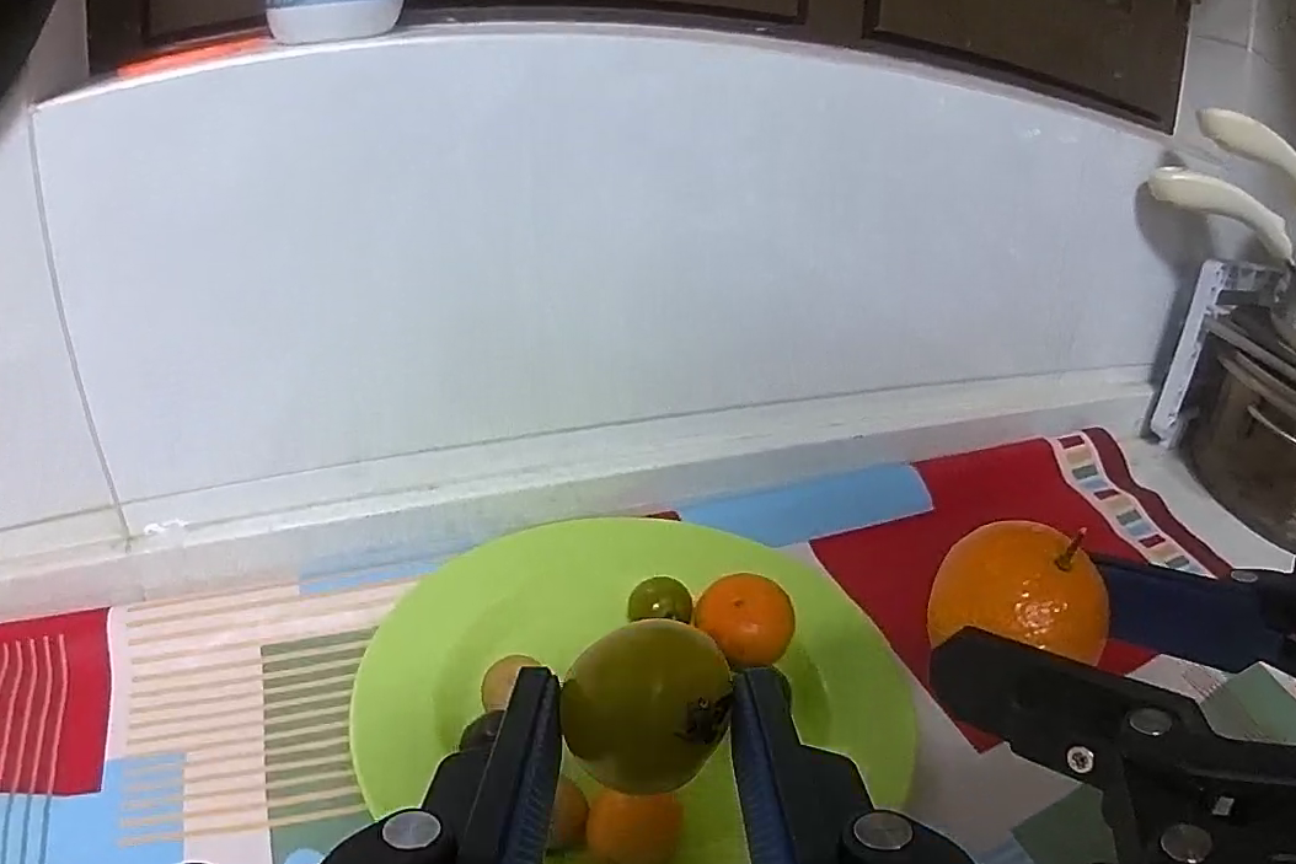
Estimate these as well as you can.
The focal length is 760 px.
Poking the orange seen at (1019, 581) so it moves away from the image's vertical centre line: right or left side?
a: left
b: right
a

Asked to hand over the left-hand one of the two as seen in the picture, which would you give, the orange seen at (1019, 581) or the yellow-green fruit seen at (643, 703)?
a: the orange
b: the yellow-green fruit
b

